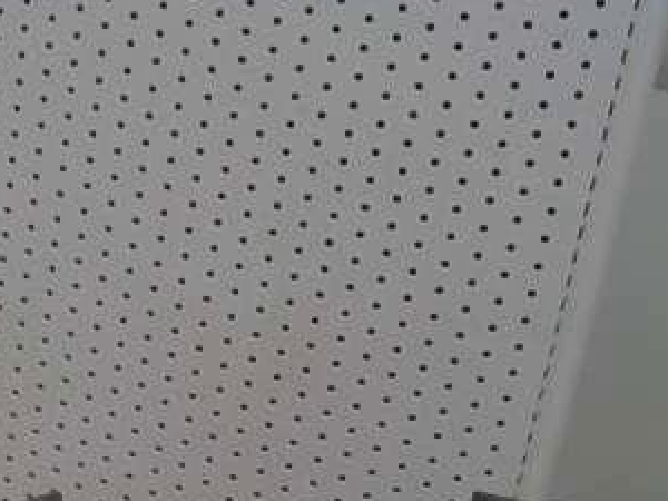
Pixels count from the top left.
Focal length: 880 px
> Camera-wise, point (x=631, y=292) or the white perforated appliance near (x=223, y=208), which is closer?
The white perforated appliance near (x=223, y=208)
> Does the gap between the lens and point (x=152, y=390) exceed 40 centimetres? Write 1 for yes and 0 for no.
1
> I'd like the distance from the camera to point (x=660, y=328).
103.4 centimetres
> Say the depth of point (x=593, y=482).
107.2 centimetres
> From the camera's point of view, is point (x=502, y=323) more than 21 centimetres away? Write 1 for yes and 0 for no.
1
> Range to point (x=81, y=217)?
52.4 centimetres
